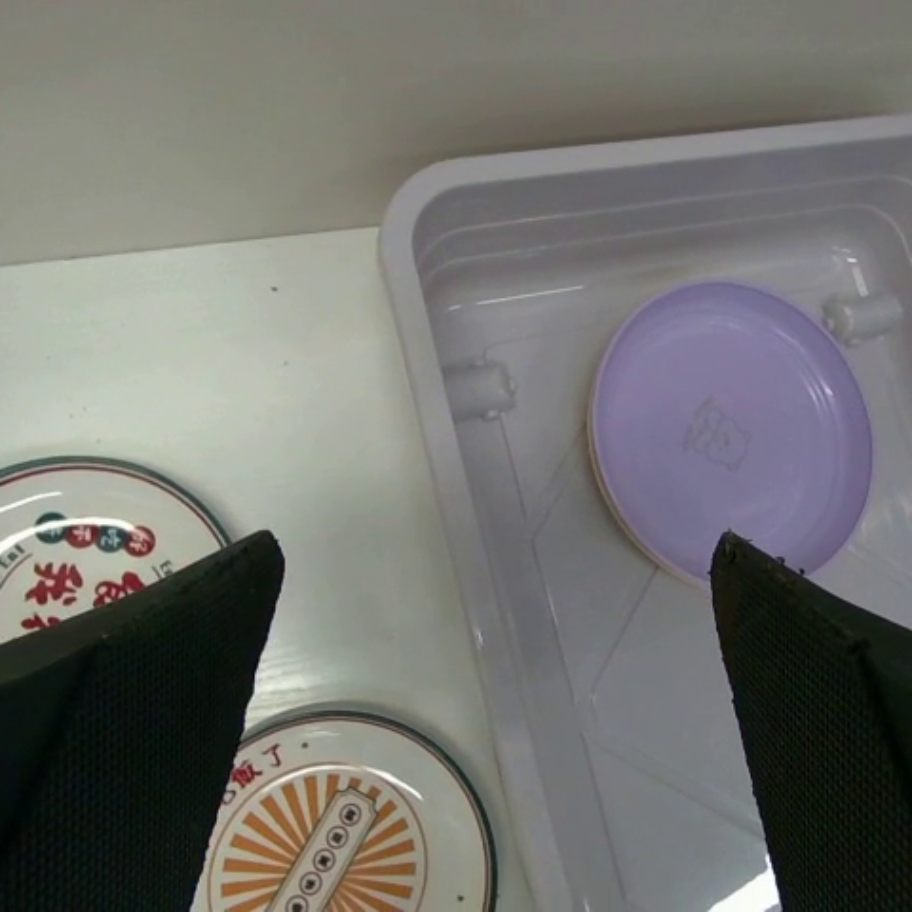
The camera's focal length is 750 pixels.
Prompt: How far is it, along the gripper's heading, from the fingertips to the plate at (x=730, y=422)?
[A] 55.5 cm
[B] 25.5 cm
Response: [B]

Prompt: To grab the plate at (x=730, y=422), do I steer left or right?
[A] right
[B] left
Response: [A]

